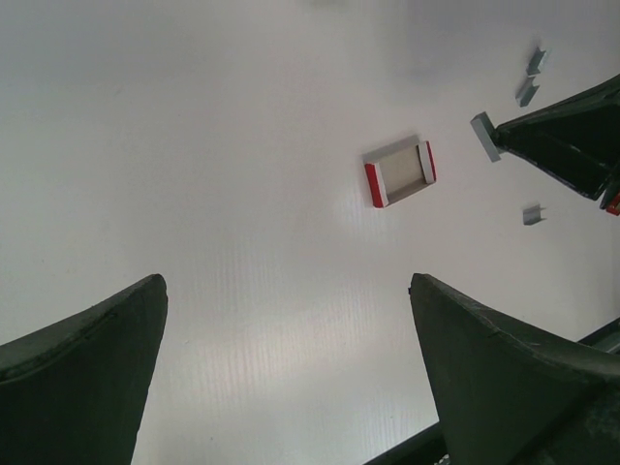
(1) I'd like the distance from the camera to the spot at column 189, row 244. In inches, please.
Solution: 10 inches
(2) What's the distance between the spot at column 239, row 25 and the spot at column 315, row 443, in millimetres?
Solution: 315 millimetres
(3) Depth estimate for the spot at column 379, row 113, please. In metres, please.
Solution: 0.34 metres
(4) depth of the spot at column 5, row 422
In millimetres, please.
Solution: 63 millimetres
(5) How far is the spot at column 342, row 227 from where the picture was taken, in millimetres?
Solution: 331 millimetres
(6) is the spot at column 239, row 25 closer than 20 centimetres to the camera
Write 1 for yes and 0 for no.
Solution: 0
